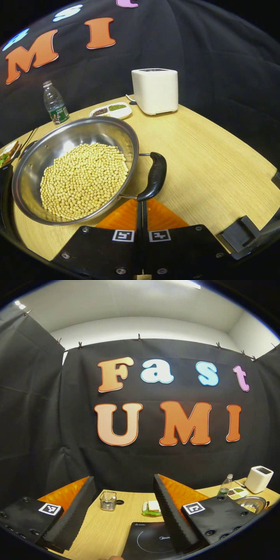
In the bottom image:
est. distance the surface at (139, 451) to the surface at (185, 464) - 30.1cm
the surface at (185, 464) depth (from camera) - 67.8cm
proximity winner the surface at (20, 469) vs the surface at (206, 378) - the surface at (20, 469)
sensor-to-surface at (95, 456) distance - 72.4cm
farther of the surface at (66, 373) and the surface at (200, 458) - the surface at (66, 373)
